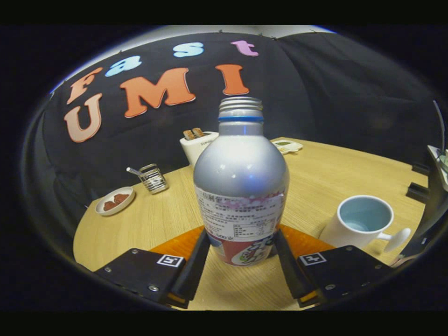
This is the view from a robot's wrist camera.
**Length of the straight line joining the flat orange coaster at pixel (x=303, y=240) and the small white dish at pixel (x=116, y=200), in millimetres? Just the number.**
622

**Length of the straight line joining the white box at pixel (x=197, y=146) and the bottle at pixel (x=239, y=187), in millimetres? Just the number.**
351

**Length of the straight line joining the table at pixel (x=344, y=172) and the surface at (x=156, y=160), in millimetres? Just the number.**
667

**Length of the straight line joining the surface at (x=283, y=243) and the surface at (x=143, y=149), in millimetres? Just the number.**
650

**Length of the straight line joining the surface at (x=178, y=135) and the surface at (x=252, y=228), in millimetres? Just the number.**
589

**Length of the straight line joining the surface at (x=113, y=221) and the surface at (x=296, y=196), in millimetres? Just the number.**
530

